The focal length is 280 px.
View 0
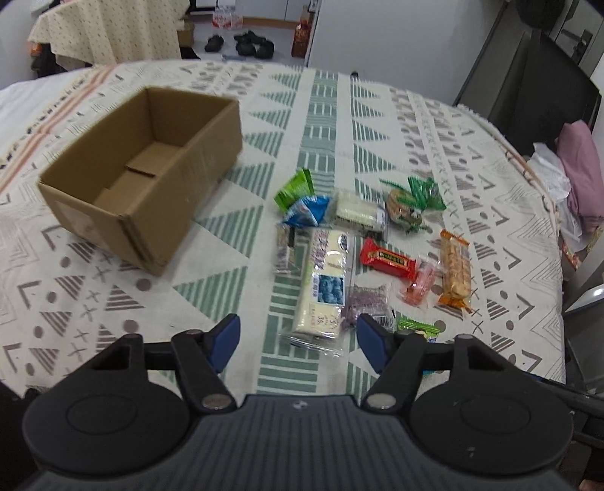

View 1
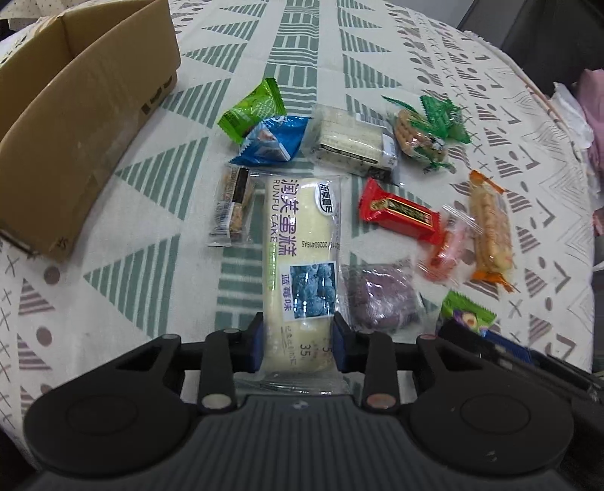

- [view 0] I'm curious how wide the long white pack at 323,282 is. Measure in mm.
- ~43 mm
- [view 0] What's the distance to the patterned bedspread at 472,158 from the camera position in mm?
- ~464 mm
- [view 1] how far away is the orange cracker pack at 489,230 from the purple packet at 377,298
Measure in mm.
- ~120 mm
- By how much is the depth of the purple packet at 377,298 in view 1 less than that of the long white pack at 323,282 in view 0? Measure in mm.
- 96 mm
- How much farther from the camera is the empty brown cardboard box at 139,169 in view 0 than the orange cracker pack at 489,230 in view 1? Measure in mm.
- 130 mm
